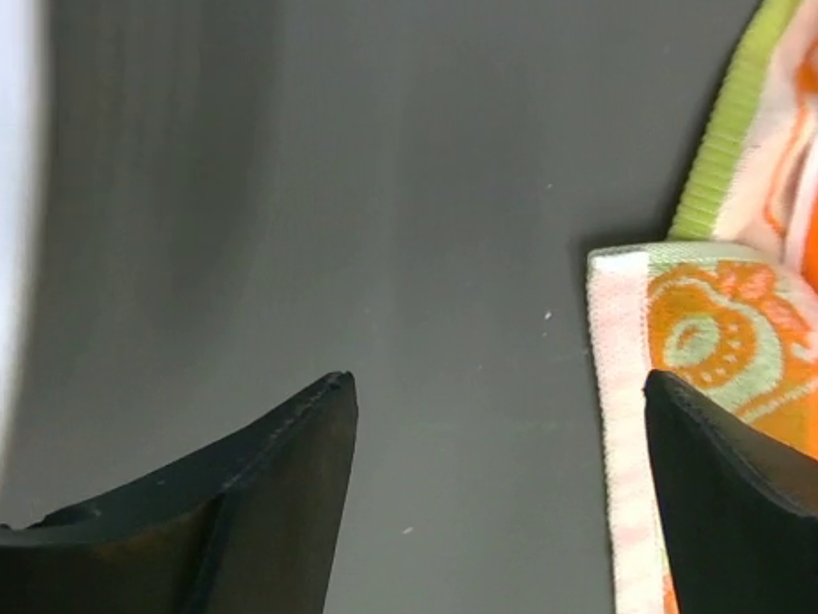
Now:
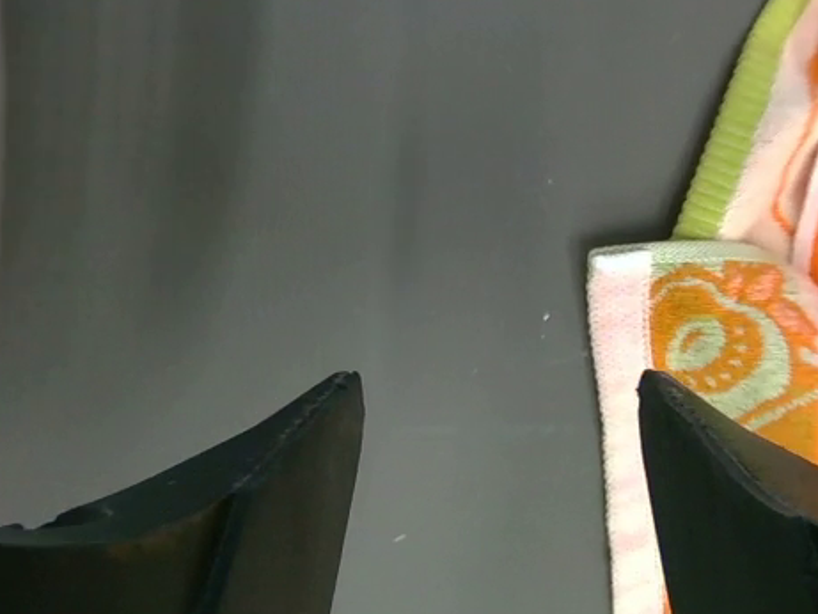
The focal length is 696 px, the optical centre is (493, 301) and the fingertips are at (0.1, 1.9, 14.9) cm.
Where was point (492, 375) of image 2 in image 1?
[495, 372]
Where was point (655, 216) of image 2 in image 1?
[651, 218]
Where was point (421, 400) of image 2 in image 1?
[426, 396]
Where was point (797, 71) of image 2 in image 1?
[784, 80]
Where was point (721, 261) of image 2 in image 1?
[715, 261]
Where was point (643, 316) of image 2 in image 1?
[641, 314]
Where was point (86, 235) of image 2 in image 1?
[112, 235]
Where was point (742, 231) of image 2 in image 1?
[735, 232]
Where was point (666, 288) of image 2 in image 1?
[662, 287]
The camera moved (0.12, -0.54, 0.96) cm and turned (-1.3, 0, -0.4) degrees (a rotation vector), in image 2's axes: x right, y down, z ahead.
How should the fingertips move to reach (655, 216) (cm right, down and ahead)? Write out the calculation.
In image 1: (651, 218)
Lens distortion: small, but the parallax is too slight for a reliable depth
Estimated depth ≈ 23.8 cm
Right of the camera = (x - centre x) * depth / focal length = (655 - 493) * 23.8 / 696 = 5.5 cm
Down from the camera = (y - centre y) * depth / focal length = (216 - 301) * 23.8 / 696 = -2.9 cm
From the fingertips = (right, down, depth) - fingertips = (5.5, -2.9, 23.8) - (0.1, 1.9, 14.9) = (5.4, -4.8, 8.9) cm
Between the fingers? no
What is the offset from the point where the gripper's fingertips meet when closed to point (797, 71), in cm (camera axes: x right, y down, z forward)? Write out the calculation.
In image 1: (784, 80)
Lens distortion: small
Without the rotation = (784, 80) rotated by (1.3, 0, 0.4) degrees = (788, 65)
Parallax in x = 788 - 797 = -9 px, too small to triangulate
Estimated depth ≈ 22.9 cm
Right of the camera = (x - centre x) * depth / focal length = (797 - 493) * 22.9 / 696 = 10.0 cm
Down from the camera = (y - centre y) * depth / focal length = (71 - 301) * 22.9 / 696 = -7.6 cm
From the fingertips = (right, down, depth) - fingertips = (10.0, -7.6, 22.9) - (0.1, 1.9, 14.9) = (9.9, -9.5, 8.0) cm
Between the fingers? no
